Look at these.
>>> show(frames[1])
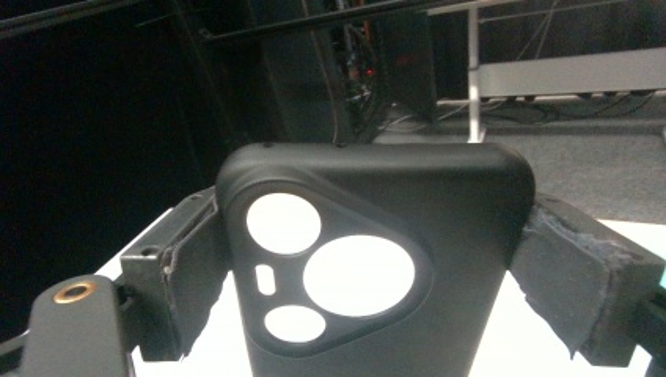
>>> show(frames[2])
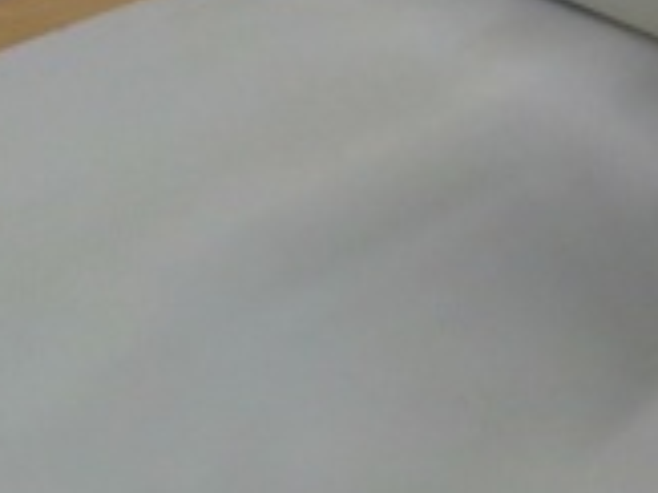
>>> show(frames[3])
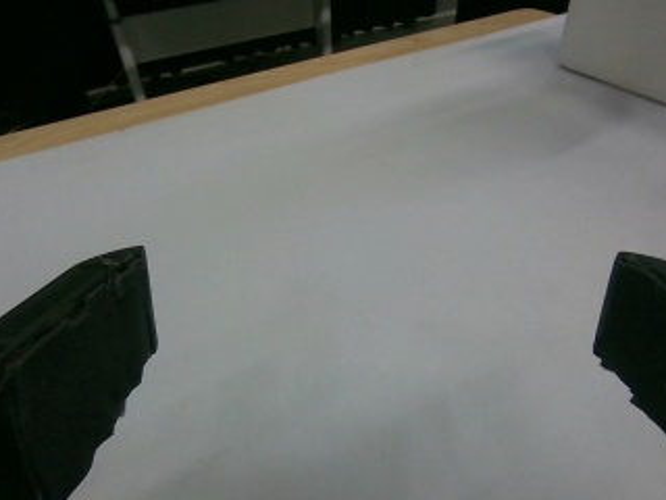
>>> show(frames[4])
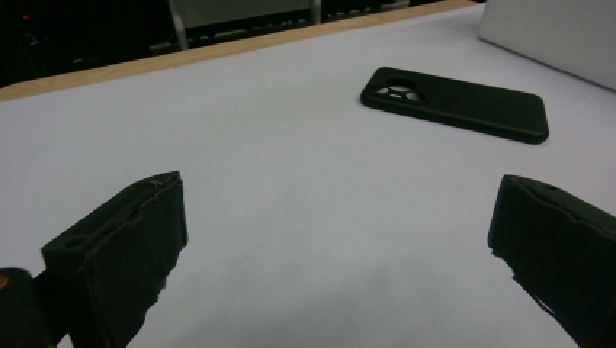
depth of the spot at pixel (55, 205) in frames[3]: 28.8 cm.
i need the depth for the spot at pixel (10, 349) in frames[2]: 25.3 cm.
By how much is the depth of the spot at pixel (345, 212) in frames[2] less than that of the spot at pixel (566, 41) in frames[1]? 120.2 cm.
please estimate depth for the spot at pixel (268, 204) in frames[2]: 30.8 cm.
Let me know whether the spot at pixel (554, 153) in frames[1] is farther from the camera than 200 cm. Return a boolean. False
